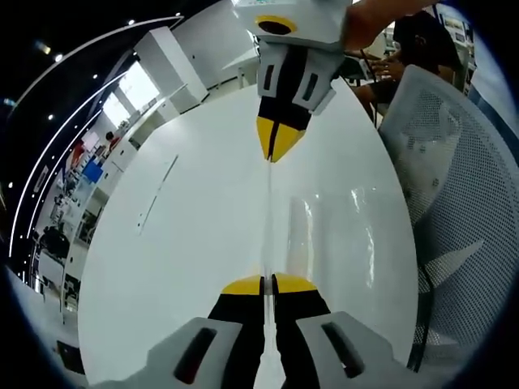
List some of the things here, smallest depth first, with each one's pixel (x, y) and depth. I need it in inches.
white desk: [185, 221], 12.9 in
white desk: [250, 57], 61.1 in

